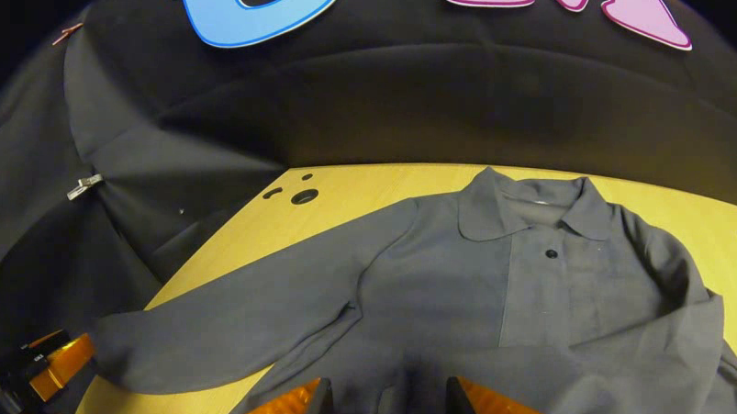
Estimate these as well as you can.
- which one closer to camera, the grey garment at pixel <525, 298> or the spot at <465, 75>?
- The grey garment at pixel <525, 298>
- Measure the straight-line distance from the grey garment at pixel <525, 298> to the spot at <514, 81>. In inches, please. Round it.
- 13in
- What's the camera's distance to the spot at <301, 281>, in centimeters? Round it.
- 32cm
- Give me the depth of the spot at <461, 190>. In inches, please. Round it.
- 17in
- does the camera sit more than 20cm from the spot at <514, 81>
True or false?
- True
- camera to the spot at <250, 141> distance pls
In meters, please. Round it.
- 0.58m
